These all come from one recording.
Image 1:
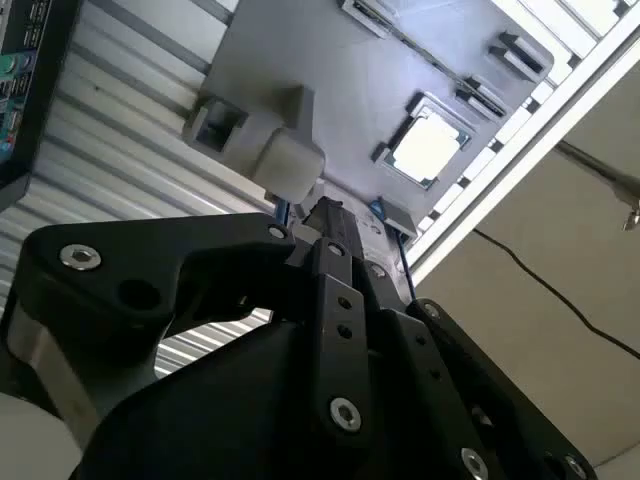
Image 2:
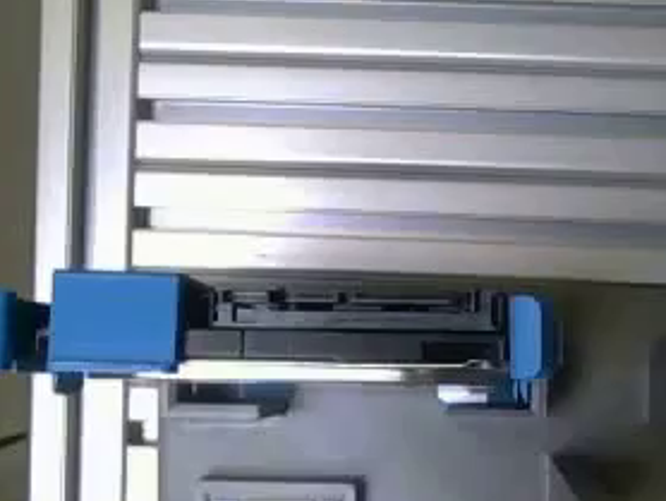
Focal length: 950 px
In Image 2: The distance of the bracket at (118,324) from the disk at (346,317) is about 2 in.
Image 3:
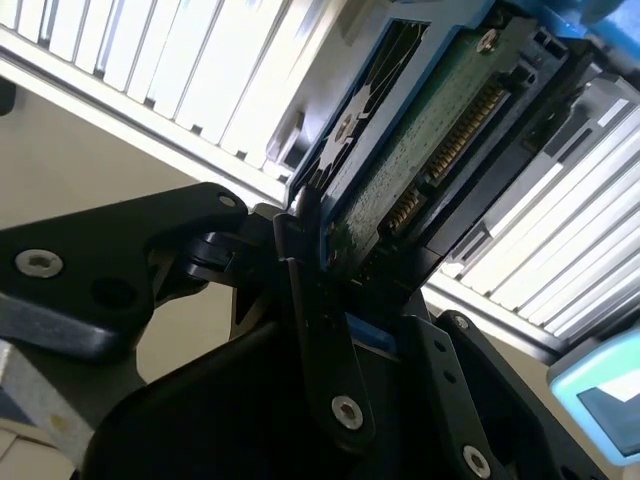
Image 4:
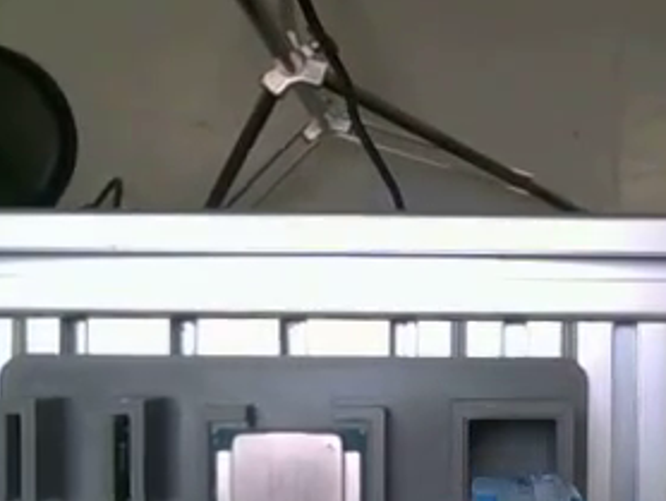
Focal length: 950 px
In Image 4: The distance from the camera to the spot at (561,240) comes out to 13 in.
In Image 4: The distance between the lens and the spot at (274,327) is 14 in.
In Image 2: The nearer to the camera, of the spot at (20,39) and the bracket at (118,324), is the bracket at (118,324).
